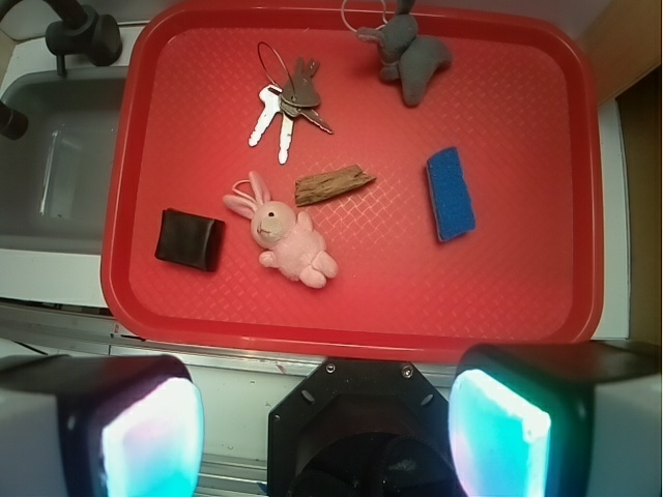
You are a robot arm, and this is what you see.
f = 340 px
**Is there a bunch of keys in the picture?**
Yes, there is a bunch of keys on the tray.

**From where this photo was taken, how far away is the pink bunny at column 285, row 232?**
Somewhere near 25.7 centimeters.

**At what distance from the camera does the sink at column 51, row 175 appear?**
The camera is 30.7 centimeters from the sink at column 51, row 175.

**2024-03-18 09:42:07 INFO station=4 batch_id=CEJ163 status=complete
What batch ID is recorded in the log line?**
CEJ163

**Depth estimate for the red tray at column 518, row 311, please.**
28.2 centimeters.

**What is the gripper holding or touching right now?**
The gripper isn't holding anything; its fingers are apart and empty.

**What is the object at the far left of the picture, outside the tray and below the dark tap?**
It is a grey sink basin.

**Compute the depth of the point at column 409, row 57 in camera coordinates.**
I'd say 27.3 centimeters.

